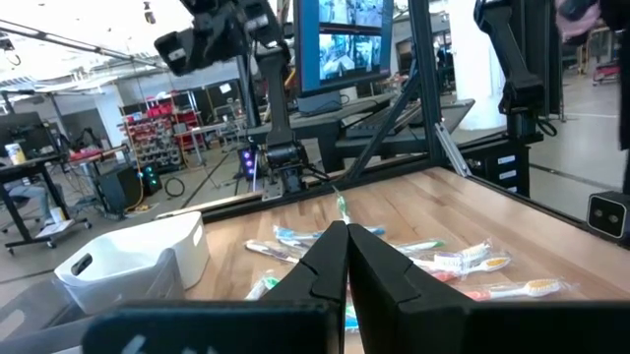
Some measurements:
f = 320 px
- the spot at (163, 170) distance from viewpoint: 417.8 centimetres
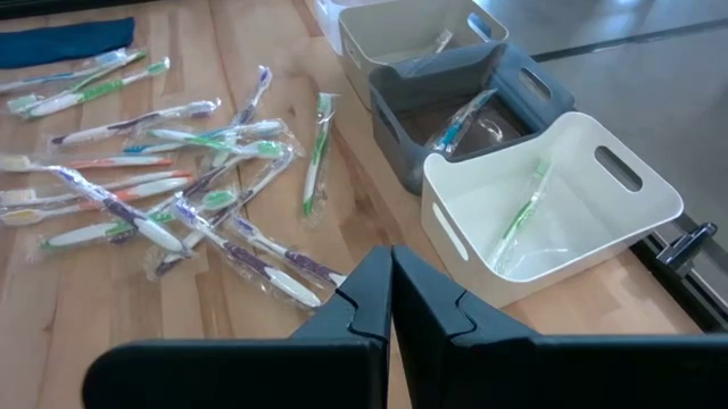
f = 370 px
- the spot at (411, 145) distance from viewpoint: 36.0 centimetres
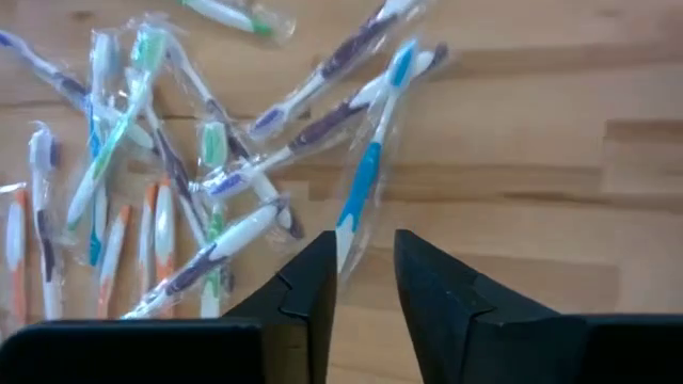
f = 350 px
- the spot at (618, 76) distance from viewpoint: 19.8 centimetres
